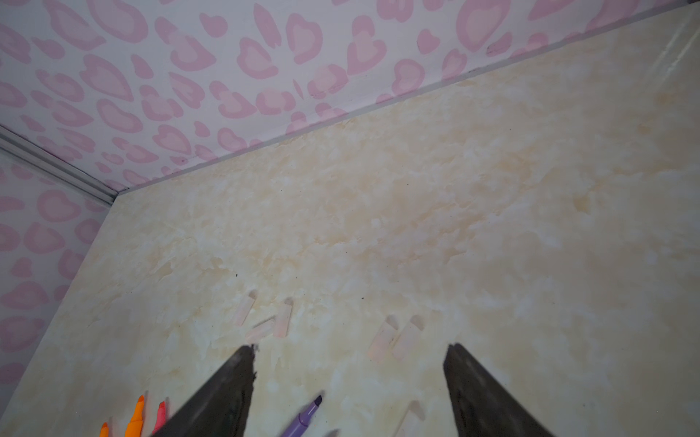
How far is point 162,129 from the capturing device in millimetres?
504

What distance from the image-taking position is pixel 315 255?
0.338 metres

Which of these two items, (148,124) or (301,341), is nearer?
(301,341)

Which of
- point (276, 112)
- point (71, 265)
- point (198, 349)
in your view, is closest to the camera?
point (198, 349)

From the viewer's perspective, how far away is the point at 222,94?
1.476 feet

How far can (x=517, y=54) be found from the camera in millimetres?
403

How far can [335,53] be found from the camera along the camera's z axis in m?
0.399

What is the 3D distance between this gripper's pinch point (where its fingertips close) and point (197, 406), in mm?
49

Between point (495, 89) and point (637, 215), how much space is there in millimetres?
230

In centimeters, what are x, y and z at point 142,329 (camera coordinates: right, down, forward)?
(-32.0, 16.0, 38.0)

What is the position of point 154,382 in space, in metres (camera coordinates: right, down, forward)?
(-0.263, 0.206, 0.331)

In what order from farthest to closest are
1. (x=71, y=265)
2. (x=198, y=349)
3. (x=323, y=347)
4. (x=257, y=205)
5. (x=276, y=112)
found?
(x=71, y=265)
(x=276, y=112)
(x=257, y=205)
(x=198, y=349)
(x=323, y=347)

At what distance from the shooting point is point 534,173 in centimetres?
29.0

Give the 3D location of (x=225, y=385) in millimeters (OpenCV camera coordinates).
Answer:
(-37, 46, 73)

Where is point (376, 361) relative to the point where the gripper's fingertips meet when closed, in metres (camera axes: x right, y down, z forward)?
(0.031, 0.087, 0.160)

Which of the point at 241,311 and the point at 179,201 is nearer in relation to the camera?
the point at 241,311

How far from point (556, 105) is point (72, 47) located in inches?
28.20

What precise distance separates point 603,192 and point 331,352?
33.2 centimetres

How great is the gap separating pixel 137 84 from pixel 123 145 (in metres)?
0.172

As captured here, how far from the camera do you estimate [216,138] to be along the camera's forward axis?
20.79 inches

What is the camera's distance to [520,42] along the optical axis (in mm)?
392

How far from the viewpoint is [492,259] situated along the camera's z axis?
0.262 meters

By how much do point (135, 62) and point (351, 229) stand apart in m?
0.442

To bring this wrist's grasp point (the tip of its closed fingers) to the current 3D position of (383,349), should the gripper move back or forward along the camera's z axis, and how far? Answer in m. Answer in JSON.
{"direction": "forward", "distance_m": 0.163}

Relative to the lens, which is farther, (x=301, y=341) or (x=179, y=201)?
(x=179, y=201)

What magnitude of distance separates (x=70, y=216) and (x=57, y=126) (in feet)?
0.679

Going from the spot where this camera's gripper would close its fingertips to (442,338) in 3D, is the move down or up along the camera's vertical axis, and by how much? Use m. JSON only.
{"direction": "down", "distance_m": 0.061}
